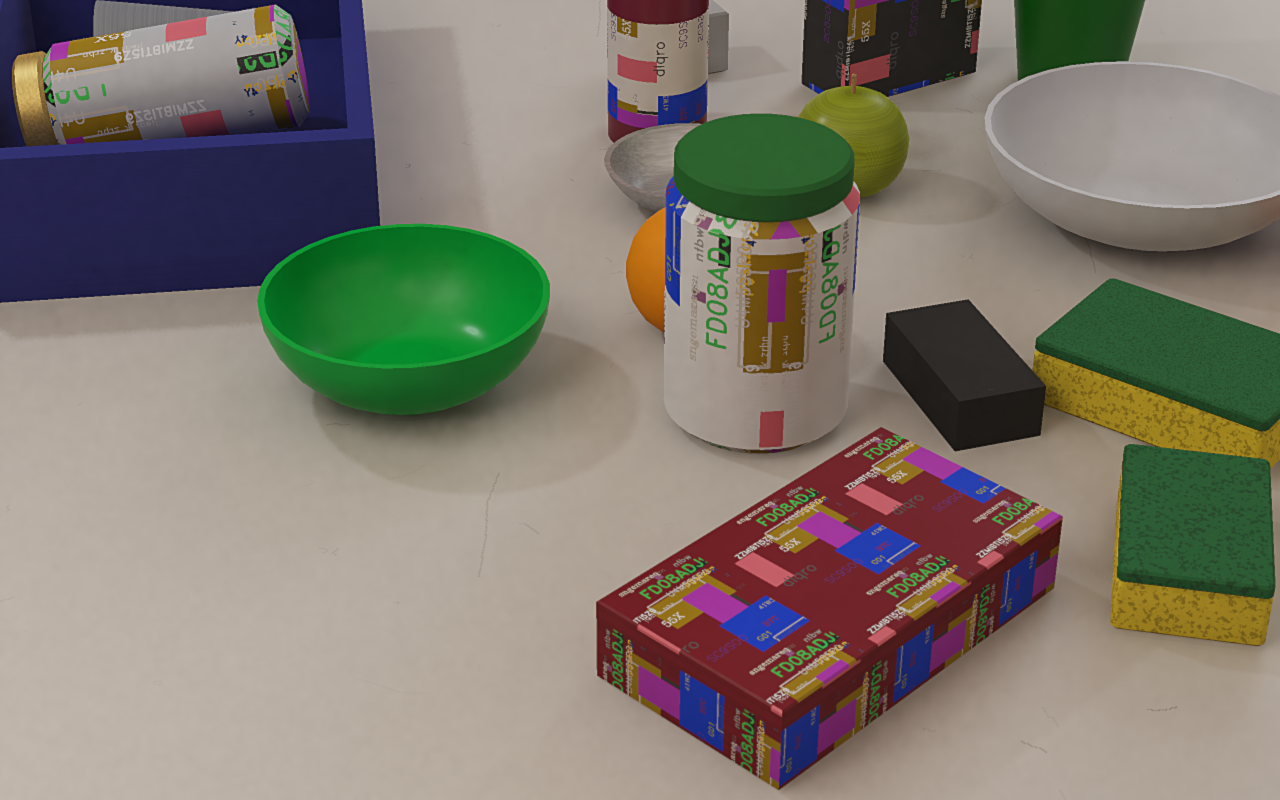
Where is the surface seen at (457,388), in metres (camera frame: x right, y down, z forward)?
(-0.077, -0.005, 0.973)

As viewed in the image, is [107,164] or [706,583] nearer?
[706,583]

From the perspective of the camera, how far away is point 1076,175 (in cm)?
119.6

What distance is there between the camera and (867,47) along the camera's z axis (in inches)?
49.69

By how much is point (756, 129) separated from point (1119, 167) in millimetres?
317

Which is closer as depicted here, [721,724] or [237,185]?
[721,724]

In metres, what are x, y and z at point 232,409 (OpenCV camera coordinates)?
(-0.180, 0.004, 1.012)

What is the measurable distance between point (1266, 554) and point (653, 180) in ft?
1.41

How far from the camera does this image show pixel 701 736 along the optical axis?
0.82 metres

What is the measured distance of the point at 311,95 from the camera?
4.206 feet

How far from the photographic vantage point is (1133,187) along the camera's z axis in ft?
3.89

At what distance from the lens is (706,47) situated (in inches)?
47.82

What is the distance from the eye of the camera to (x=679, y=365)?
0.97m

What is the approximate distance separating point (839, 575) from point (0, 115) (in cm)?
55.7

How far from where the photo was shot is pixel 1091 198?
42.75 inches

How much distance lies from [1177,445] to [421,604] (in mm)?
332

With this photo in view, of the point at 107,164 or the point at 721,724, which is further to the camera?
the point at 107,164
